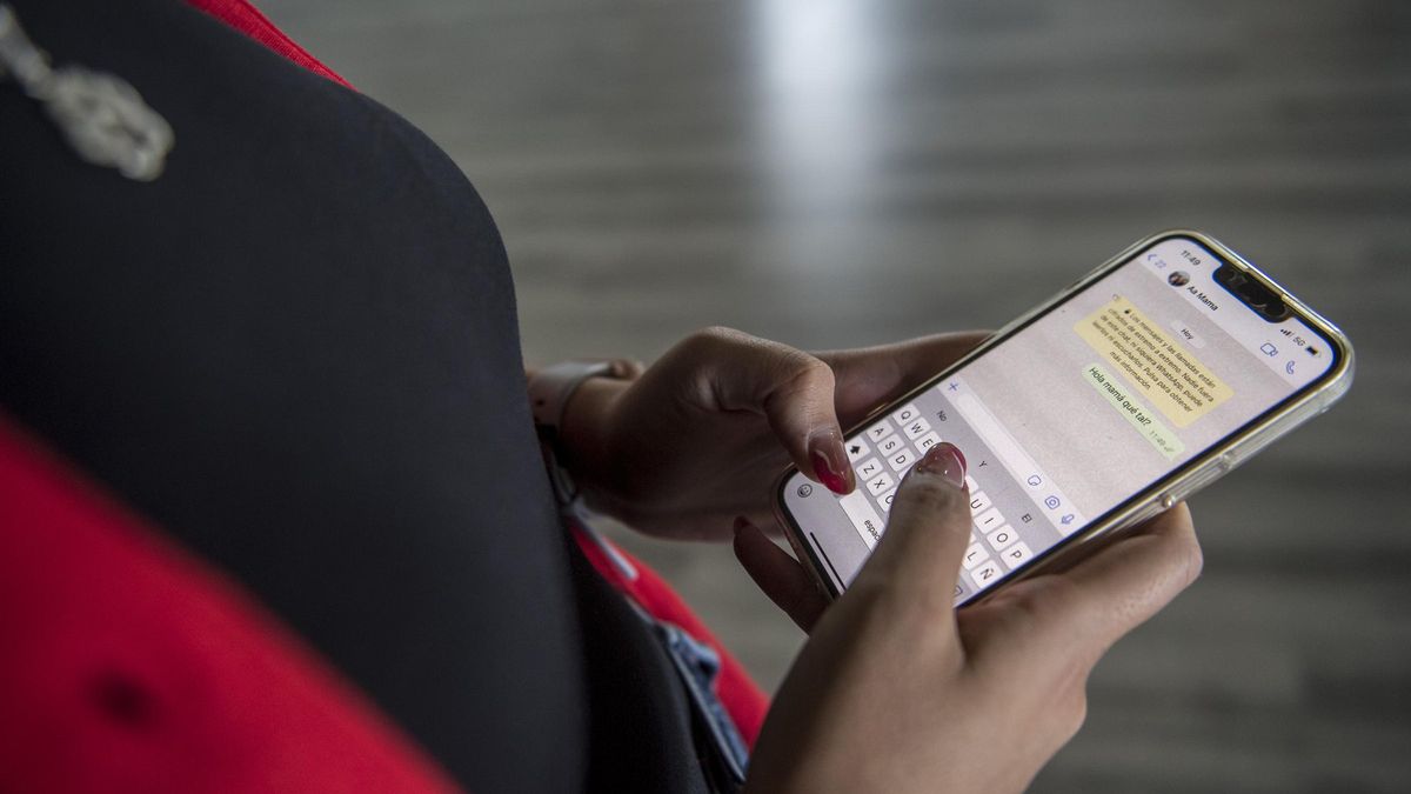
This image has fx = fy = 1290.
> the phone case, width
6.4 centimetres
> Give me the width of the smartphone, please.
6.5 centimetres
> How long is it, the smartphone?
15.8 centimetres
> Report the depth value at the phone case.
33.8 centimetres
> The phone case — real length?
15.5 centimetres
